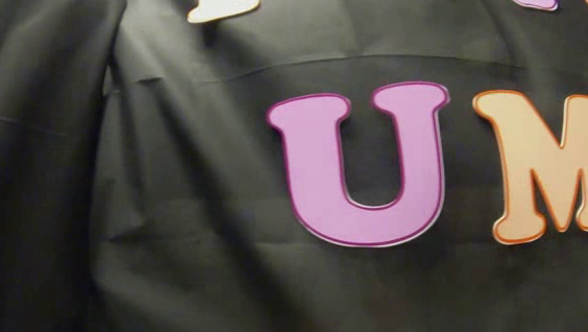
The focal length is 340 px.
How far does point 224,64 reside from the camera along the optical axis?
2.165 ft

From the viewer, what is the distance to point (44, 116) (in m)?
0.449

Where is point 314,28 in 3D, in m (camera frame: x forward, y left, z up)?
(0.635, -0.055, 0.320)

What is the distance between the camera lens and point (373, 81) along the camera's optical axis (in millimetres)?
594

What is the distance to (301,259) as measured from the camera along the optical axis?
57.9 cm

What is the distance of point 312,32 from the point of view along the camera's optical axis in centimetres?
63.5

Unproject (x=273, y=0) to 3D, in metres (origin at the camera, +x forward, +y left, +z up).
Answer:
(0.666, 0.022, 0.423)

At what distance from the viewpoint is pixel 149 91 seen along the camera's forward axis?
2.132 feet

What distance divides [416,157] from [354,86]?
180 mm

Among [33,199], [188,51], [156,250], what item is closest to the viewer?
[33,199]

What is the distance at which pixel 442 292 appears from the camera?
51.6cm

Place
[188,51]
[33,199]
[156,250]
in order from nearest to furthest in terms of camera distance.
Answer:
[33,199], [156,250], [188,51]

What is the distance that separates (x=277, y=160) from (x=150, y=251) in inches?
12.56

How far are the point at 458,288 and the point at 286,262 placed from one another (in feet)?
1.069

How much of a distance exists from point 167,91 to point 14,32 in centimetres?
34.7

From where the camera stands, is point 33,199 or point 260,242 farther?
point 260,242

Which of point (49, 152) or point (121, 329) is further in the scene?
point (121, 329)

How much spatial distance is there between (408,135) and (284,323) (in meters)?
0.454

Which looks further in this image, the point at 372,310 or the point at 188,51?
the point at 188,51

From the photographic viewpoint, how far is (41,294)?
38.8 centimetres

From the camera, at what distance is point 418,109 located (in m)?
0.546

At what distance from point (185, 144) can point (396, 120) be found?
0.399 metres

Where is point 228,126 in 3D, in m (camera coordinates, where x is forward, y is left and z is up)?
(0.635, 0.122, 0.088)
